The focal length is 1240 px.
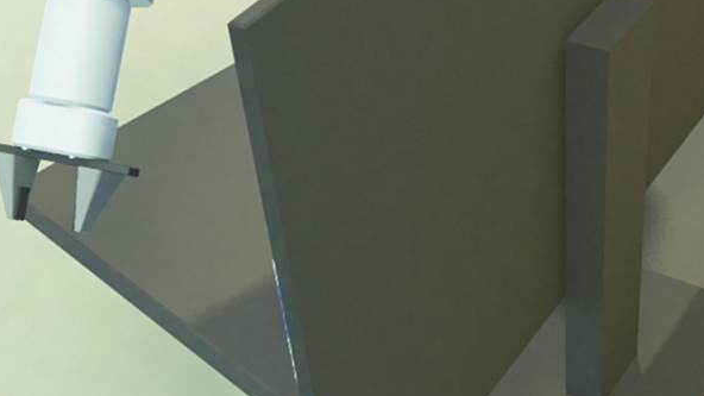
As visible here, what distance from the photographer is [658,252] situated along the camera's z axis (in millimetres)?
922

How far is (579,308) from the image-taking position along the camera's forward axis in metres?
0.756

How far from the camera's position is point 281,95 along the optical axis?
0.453 meters

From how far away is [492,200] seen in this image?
0.632 m

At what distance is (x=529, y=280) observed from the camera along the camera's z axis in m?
0.705

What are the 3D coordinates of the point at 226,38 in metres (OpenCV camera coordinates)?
(-0.156, -0.198, 1.549)

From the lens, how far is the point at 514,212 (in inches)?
25.93

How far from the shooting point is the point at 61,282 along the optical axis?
60.08 inches

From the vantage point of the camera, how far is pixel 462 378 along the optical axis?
66.6 centimetres

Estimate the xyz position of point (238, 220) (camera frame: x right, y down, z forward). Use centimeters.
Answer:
(-9.1, 1.8, 100.6)

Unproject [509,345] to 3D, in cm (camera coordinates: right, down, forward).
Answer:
(9.0, 8.4, 70.9)

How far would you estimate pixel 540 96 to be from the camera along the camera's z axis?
643mm

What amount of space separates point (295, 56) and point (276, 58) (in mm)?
11

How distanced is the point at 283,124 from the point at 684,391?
1.459 ft
